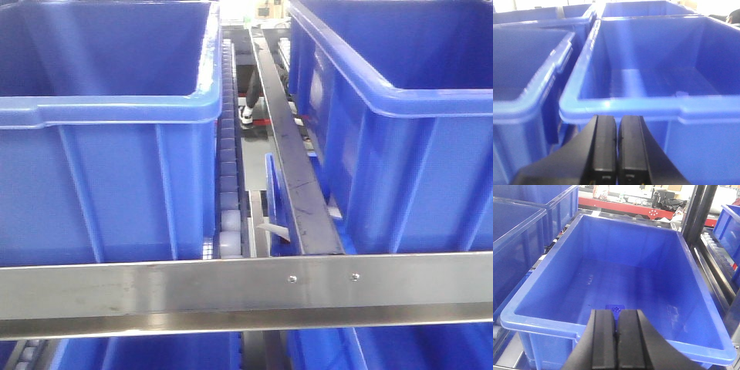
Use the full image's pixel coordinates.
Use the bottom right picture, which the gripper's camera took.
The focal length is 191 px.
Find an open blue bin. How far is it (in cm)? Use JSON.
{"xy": [543, 328], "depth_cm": 27.5}
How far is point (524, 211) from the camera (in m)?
0.680
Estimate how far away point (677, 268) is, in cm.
56.2
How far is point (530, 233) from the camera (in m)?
0.577
